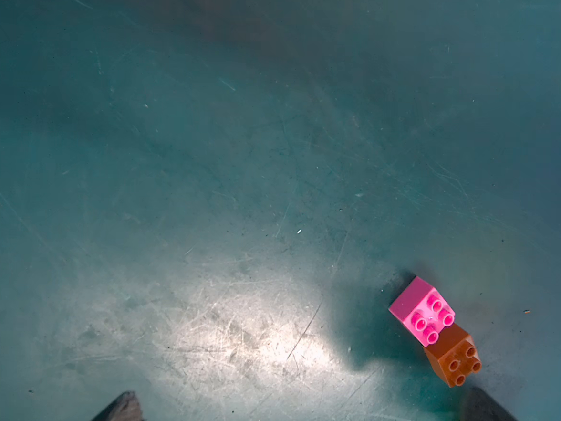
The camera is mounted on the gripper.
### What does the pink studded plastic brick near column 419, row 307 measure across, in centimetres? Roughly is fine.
around 4 cm

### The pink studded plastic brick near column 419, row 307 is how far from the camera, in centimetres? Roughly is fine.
around 22 cm

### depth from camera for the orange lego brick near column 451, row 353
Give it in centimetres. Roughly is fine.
around 23 cm

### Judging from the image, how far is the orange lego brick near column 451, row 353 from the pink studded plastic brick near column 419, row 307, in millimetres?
around 50 mm

